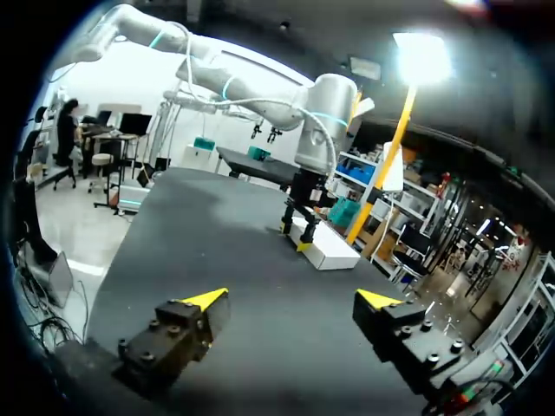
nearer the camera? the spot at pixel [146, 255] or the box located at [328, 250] the spot at pixel [146, 255]
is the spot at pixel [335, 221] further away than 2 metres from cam yes
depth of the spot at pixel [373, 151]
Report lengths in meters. 3.01 metres
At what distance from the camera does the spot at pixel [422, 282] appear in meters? 2.79 metres
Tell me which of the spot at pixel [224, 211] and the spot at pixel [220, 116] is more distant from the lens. the spot at pixel [220, 116]
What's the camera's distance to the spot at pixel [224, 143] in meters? 2.73 metres
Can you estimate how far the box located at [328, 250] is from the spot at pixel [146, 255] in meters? 0.39 metres
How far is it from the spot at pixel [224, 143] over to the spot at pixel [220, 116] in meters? 0.48 metres
